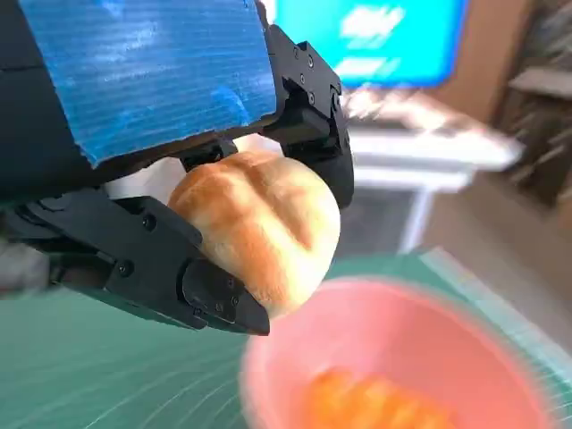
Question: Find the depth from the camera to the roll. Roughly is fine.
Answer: The camera is separated from the roll by 0.12 m.

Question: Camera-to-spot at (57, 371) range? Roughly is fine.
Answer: From the lens, the spot at (57, 371) is about 0.32 m away.

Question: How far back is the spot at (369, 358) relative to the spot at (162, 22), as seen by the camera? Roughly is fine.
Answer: The depth of the spot at (369, 358) exceeds that of the spot at (162, 22) by 0.26 m.

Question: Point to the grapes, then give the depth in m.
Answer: I can't tell, because I don't see any grapes.

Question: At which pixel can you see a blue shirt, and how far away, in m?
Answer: I can't spot any blue shirt.

